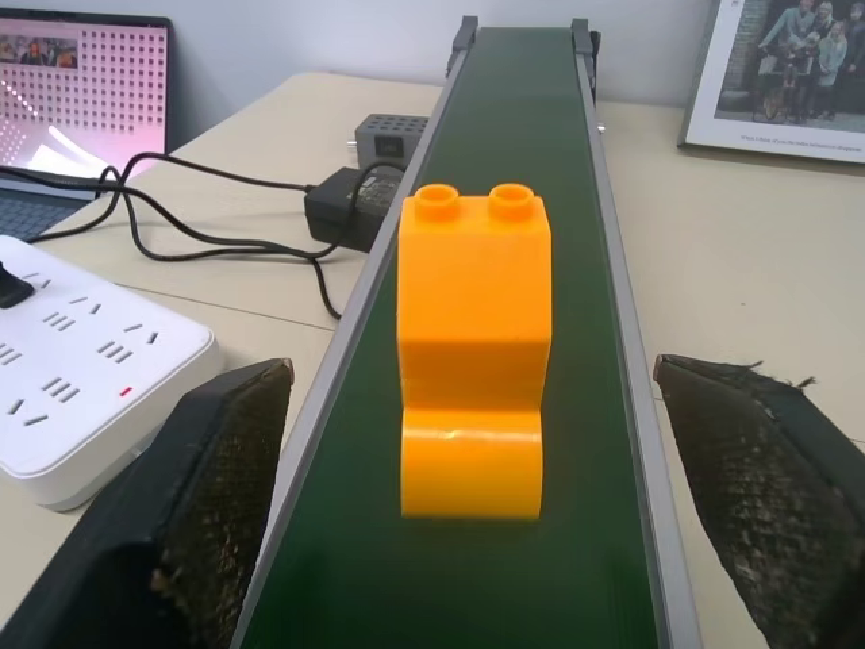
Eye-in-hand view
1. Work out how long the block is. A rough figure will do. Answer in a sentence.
I'd put the block at 71 mm.
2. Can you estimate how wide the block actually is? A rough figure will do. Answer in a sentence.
It's about 29 mm across.
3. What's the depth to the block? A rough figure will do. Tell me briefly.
102 mm, roughly.
